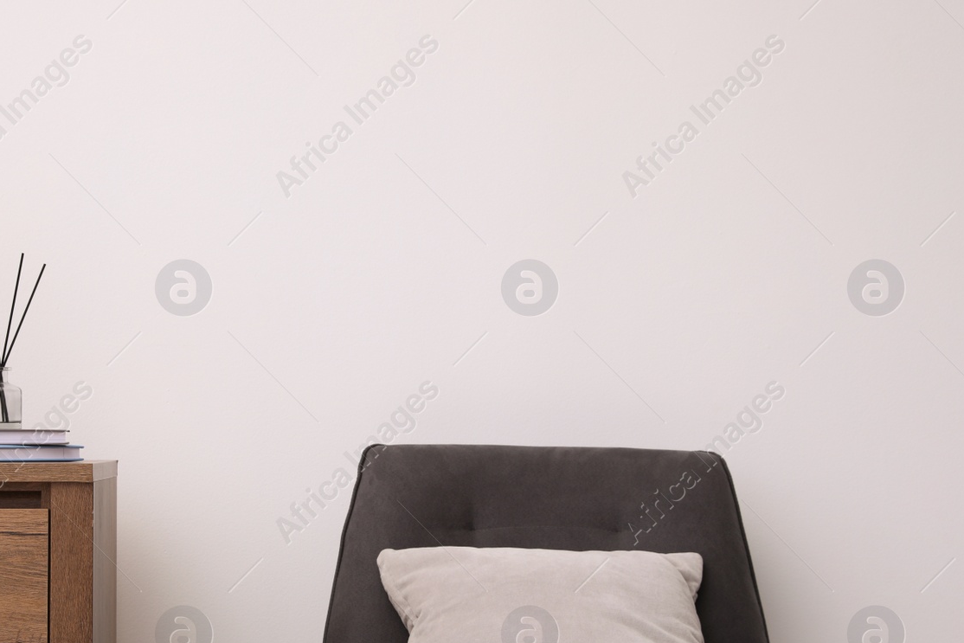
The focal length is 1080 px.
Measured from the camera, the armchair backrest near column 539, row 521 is 4.7 feet away.
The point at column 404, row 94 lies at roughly 5.3 feet from the camera.
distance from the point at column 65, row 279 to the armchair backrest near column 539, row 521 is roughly 2.5 feet
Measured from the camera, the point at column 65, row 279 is 5.2 feet away.
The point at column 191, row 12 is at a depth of 5.2 feet.
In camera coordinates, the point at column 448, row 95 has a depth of 5.3 feet.
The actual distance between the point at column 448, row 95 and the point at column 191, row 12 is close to 1.3 feet.
